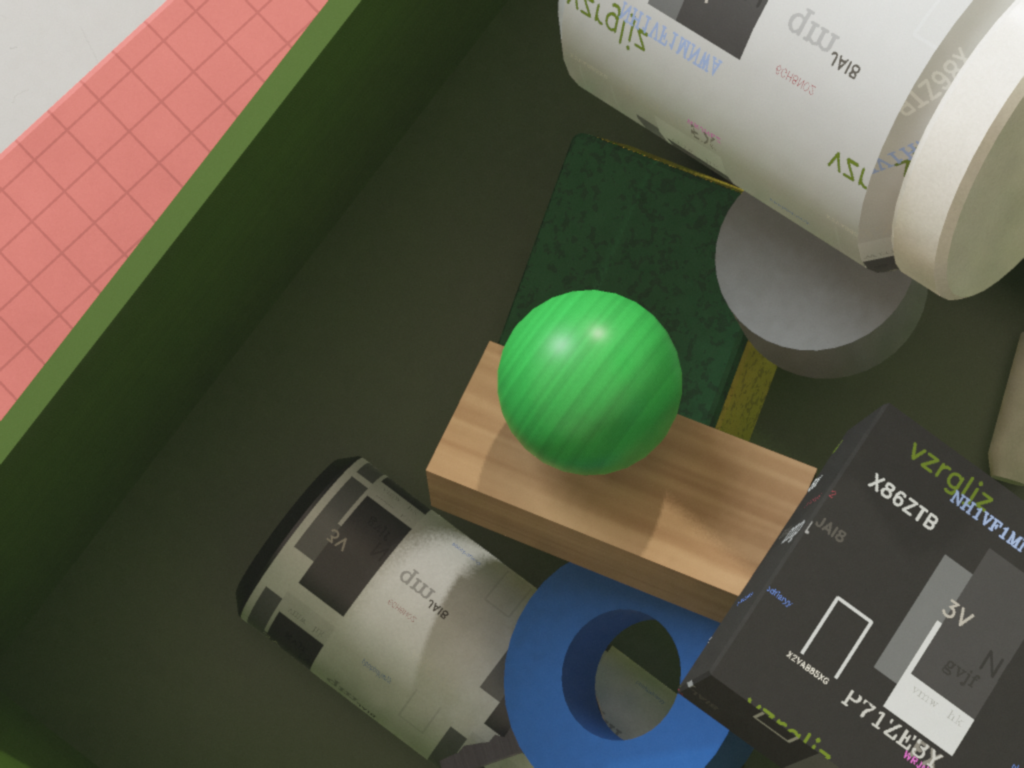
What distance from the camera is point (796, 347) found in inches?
27.12

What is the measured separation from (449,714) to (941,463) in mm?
155

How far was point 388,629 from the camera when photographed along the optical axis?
73.6 cm

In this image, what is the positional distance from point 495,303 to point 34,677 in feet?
0.534

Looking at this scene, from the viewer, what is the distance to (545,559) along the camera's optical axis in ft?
2.595

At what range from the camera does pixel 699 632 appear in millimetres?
692

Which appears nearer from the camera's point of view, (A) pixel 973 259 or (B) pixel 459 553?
(A) pixel 973 259

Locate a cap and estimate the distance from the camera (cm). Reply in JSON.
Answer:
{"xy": [810, 296], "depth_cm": 69.2}

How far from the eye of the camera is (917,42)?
61.1cm

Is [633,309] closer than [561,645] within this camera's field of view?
Yes

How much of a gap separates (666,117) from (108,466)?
18.1 centimetres

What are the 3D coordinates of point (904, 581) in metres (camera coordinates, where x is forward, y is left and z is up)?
(0.646, -0.088, -0.044)

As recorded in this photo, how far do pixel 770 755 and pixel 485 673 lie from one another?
10.4 cm

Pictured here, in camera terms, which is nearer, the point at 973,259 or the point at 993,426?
the point at 973,259

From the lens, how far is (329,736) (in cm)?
78.5

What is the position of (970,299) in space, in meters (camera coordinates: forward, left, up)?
(0.800, -0.127, 0.023)

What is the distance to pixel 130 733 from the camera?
0.785 metres

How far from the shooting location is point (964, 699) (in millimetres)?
642

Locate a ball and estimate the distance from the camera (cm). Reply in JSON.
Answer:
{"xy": [589, 382], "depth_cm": 64.7}
